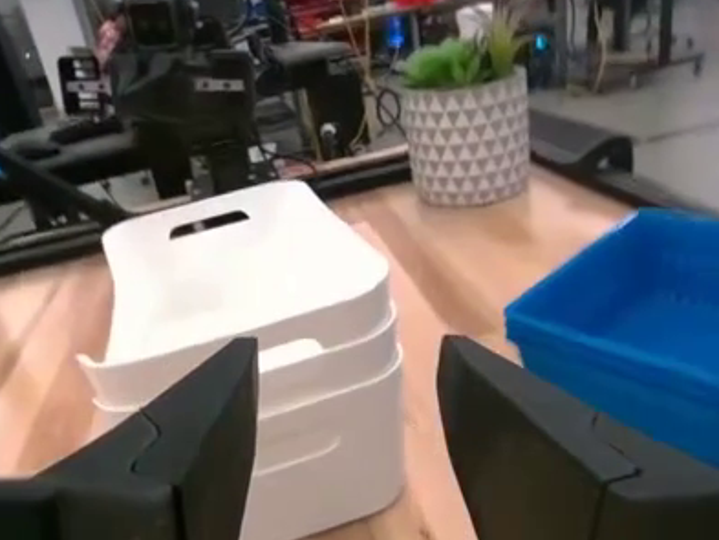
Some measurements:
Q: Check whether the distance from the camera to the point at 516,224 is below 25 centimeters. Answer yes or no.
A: No.
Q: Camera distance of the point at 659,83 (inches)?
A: The depth is 134 inches.
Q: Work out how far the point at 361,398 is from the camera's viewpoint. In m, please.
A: 0.26 meters.
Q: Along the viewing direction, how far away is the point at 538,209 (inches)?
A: About 24 inches.
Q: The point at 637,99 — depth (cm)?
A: Roughly 331 centimeters.
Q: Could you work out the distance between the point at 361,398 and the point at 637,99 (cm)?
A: Looks like 352 centimeters.
